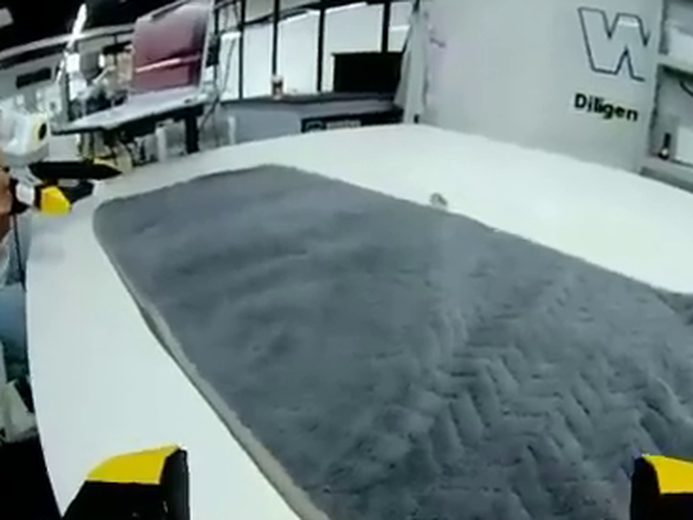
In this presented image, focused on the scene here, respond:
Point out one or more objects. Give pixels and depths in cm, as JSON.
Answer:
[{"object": "grey towel", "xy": [435, 373], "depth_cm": 21.3}]

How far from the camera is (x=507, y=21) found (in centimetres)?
227.7

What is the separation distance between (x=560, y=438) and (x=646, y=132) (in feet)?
8.653

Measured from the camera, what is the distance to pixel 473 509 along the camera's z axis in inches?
5.39

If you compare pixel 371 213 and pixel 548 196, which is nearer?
pixel 371 213

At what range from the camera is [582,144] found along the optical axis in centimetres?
226.7

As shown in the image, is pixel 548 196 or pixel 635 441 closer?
pixel 635 441

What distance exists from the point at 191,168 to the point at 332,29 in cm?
427.5

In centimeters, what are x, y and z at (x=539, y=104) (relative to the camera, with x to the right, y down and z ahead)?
(130.4, -110.6, 239.0)

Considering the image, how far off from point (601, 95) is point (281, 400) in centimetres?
276.7

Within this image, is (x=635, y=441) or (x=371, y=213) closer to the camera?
(x=635, y=441)

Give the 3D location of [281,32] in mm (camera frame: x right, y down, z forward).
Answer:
(-970, -3075, 4761)

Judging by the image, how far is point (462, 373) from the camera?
0.211 m

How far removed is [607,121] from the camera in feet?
6.872

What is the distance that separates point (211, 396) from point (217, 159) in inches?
27.04

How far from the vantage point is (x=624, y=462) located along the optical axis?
0.139 meters

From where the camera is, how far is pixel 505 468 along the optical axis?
15.3cm

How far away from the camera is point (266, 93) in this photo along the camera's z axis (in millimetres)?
5312
